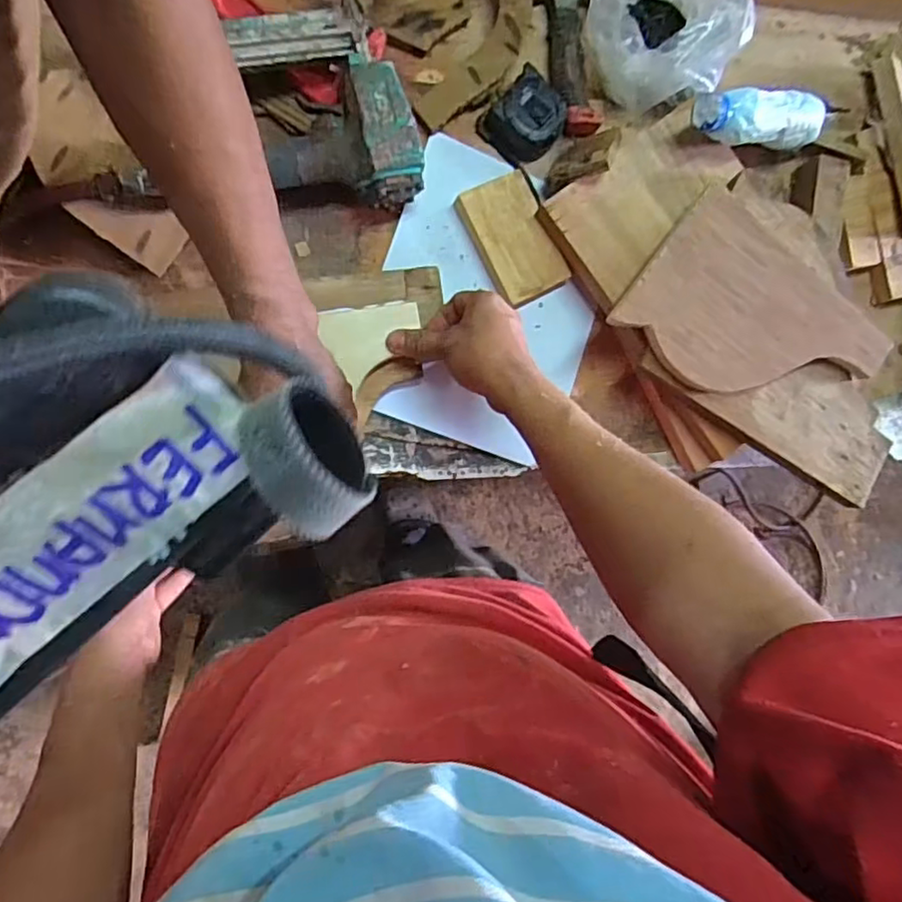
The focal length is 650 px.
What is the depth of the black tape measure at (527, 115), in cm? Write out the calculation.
Opposite edges: (554, 89), (498, 153)
True span ≈ 8.4 cm
Apparent span = √((554 - 498)² + (153 - 89)²) = 85 px
Depth = focal length · true span / apparent span = 650 · 8.4 / 85 = 64.2 cm
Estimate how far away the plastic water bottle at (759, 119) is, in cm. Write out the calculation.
Opposite edges: (692, 113), (825, 123)
True span ≈ 13.2 cm
Apparent span = √((825 - 692)² + (123 - 113)²) = 133 px
Depth = focal length · true span / apparent span = 650 · 13.2 / 133 = 64.5 cm
